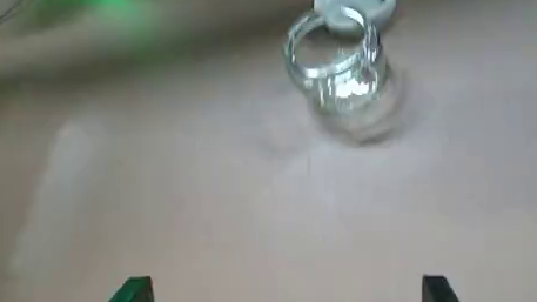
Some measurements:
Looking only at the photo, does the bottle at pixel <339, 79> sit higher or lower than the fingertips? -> Higher.
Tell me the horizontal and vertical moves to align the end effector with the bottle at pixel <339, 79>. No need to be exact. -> Right: 0.03 m, then up: 0.06 m.
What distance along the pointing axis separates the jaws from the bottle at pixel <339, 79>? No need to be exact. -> 0.24 m.
